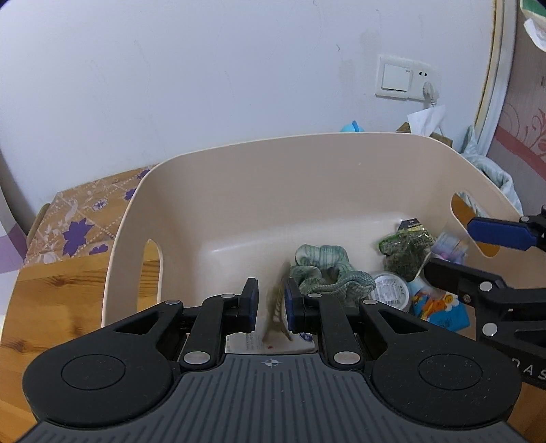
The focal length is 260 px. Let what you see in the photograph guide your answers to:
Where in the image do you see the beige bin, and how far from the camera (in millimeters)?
[307, 177], 239 millimeters

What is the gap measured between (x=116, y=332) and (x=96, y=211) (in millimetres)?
362

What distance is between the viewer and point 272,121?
43.0cm

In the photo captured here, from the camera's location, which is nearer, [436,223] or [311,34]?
[436,223]

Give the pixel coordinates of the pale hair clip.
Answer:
[278, 303]

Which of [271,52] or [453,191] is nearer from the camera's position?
[453,191]

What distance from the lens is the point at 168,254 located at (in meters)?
0.202

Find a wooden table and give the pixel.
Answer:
[41, 300]

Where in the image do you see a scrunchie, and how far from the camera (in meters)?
[324,269], 0.228 meters

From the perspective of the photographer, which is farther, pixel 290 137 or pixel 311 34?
pixel 311 34

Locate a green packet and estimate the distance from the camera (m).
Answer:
(406, 249), 0.224 m

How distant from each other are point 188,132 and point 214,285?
0.939 feet

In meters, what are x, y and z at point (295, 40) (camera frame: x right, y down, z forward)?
(0.037, -0.297, 0.332)

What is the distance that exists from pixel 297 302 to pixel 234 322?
2.8 cm

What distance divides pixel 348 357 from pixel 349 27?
47.3cm

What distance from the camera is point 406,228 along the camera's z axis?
0.244 m

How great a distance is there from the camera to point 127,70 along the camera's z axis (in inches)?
11.73

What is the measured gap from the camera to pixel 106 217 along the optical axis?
0.325 m

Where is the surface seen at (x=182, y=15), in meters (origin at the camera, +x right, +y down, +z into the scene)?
(-0.133, -0.309, 0.264)

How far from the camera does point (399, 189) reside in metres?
0.266

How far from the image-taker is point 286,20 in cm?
30.5

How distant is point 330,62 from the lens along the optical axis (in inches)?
14.56
